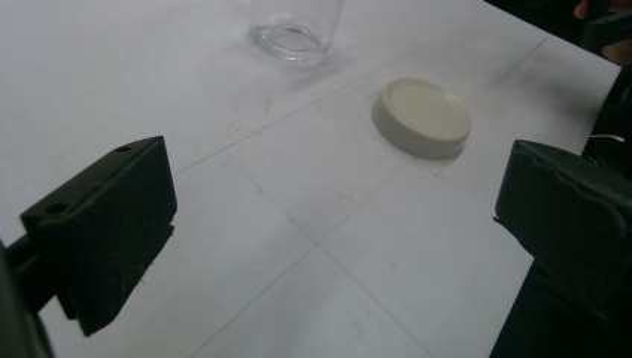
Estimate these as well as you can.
How wide is the lid from the gripper's point of view? Round it.
~3 in

i need the depth for the lid
Round it.
~10 in

